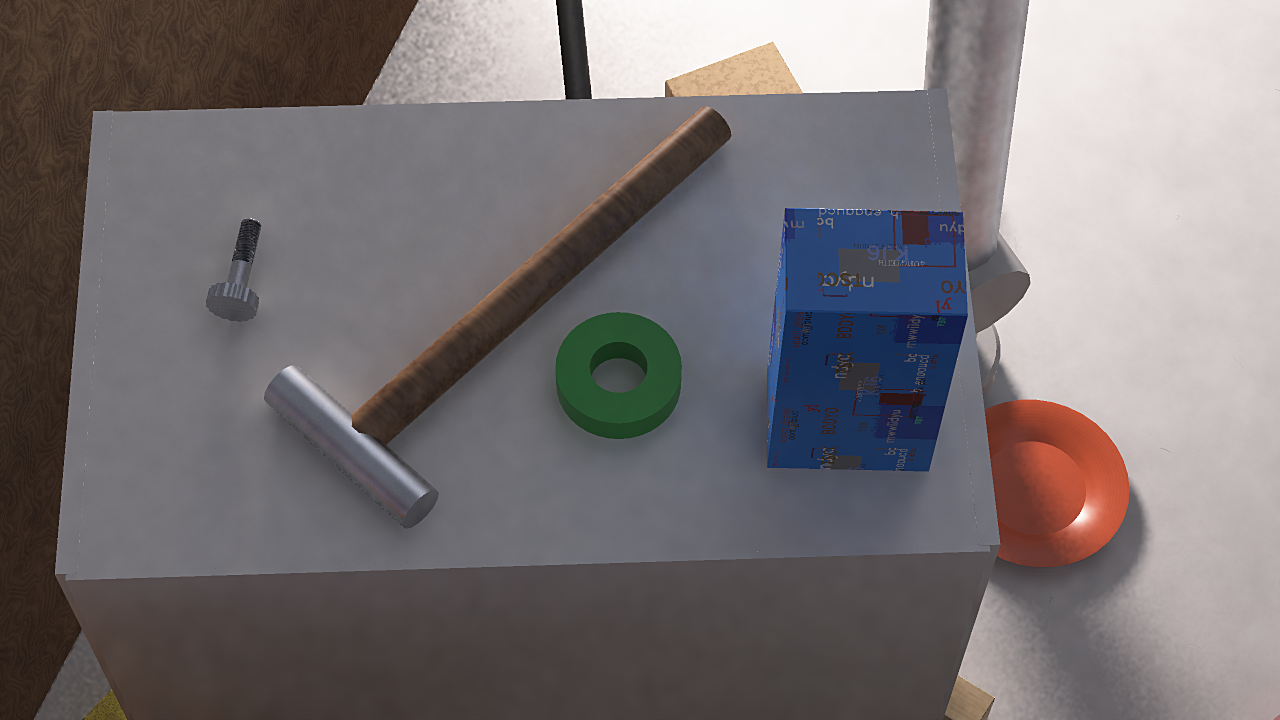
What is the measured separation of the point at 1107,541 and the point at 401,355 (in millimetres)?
778

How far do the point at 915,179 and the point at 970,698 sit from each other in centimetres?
56.3

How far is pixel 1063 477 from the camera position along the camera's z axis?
6.551ft

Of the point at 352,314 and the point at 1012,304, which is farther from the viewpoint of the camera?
the point at 1012,304

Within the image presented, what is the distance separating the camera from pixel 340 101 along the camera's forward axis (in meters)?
2.44

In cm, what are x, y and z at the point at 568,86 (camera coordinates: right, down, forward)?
(-5.9, -22.7, 204.2)

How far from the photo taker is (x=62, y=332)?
1968 millimetres

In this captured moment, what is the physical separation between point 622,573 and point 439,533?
10.1 centimetres

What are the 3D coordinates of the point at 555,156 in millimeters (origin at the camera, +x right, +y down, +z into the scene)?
(-50, -120, 1449)

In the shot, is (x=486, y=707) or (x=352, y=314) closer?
(x=352, y=314)

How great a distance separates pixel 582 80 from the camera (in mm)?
2041

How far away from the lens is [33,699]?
2.17 m

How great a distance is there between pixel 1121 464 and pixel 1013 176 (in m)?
0.29

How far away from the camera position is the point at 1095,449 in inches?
78.76

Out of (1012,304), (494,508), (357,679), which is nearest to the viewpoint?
(494,508)

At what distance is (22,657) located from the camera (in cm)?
211.6

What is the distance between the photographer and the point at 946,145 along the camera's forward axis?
1454mm
